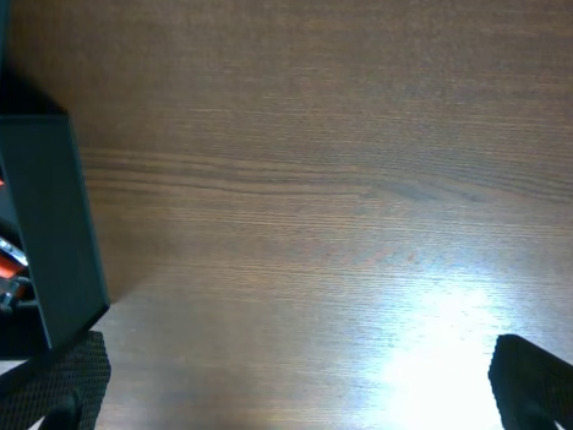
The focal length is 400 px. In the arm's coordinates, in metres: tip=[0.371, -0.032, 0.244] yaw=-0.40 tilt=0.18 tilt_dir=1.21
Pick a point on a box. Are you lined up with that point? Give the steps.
Box: at (45, 222)
Where the gripper would land: (302, 176)
Gap right in the image ≈ -0.195 m
Gap up in the image ≈ -0.027 m
Image right, in the arm's axes = (cos(yaw), sin(yaw)) = (cos(-0.40), sin(-0.40)) = (0.921, -0.389)
Image up, in the arm's axes = (-sin(yaw), cos(yaw)) = (0.389, 0.921)
Move = gap right × image right + gap up × image up = -0.195 × (0.921, -0.389) + (-0.027) × (0.389, 0.921) = (-0.190, 0.051) m
New position = tip + move = (0.371, -0.032) + (-0.190, 0.051) = (0.181, 0.019) m
Length of the move = √((-0.190)² + 0.051²) = 0.197 m
Lined up (within 0.02 m)? 0.197 ≥ 0.02, so no
